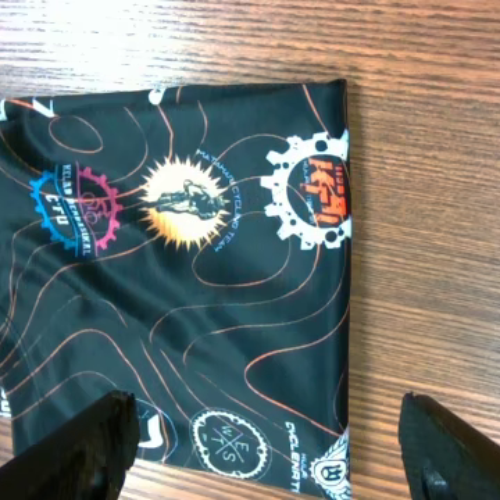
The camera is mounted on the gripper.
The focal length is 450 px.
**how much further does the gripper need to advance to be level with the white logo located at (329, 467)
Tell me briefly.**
Approximately 2.9 inches.

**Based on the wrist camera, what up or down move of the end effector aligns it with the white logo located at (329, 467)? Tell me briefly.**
Go 4.2 inches down.

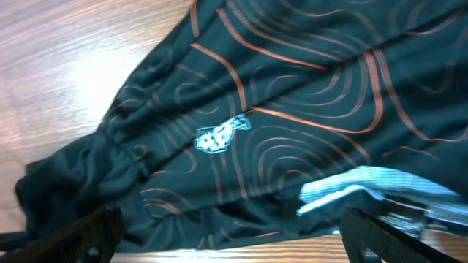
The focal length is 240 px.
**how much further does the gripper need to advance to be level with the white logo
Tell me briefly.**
Approximately 5.5 inches.

